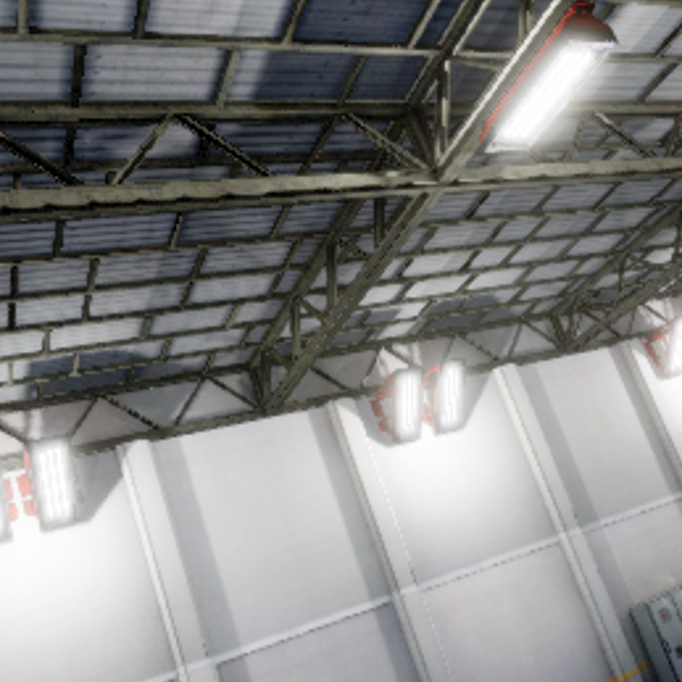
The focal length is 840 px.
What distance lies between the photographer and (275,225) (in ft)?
39.3

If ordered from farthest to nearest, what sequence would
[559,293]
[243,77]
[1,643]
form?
[559,293], [1,643], [243,77]

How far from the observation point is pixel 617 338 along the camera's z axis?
66.4ft

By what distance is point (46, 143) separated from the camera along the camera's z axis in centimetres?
911

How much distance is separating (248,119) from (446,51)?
89.2 inches

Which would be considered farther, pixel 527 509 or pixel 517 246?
pixel 527 509

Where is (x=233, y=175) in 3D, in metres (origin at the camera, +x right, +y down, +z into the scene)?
(-1.22, -1.95, 10.48)

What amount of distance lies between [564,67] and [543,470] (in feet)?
37.0

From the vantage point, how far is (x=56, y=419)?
49.3ft

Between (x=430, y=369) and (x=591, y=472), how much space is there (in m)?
4.60

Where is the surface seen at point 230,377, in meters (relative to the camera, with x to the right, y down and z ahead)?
(-2.00, 0.76, 16.42)

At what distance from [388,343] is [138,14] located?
35.6 feet

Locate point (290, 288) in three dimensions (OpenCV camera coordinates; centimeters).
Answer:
(-73, -82, 1413)

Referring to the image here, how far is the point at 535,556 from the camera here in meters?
16.8

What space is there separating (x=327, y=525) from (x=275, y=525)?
1.00m

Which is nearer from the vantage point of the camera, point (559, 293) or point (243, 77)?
point (243, 77)

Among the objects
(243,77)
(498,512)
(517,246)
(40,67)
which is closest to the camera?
(40,67)

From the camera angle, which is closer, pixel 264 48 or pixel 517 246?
pixel 264 48

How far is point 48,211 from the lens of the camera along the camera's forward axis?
26.6ft

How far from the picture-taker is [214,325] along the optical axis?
14.5 meters

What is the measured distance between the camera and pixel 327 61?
9.19 m

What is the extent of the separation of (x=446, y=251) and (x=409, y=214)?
4091 mm

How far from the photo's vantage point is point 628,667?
16125 mm
